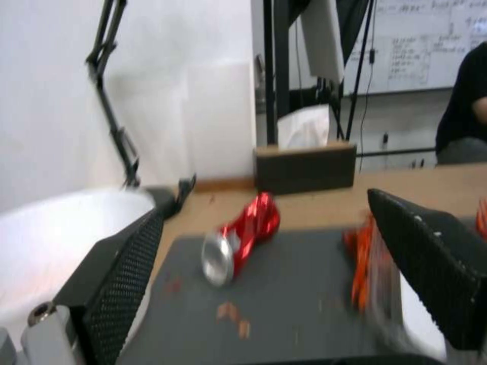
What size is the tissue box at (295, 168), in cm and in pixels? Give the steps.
Actual size ≈ 23.4 cm
Edge pixels: (254, 171), (354, 165)
Size in pixels = sqrt((354 - 254)^2 + (171 - 165)^2) = 100 px
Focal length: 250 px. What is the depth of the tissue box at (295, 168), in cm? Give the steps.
Depth = focal length * actual size / size in pixels = 250 * 23.4 / 100 = 58.5 cm
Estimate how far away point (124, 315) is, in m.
0.082
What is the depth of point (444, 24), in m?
2.178
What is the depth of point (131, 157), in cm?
52.9
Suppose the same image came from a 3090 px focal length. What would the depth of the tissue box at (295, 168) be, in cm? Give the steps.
Depth = focal length * actual size / size in pixels = 3090 * 23.4 / 100 = 723.1 cm
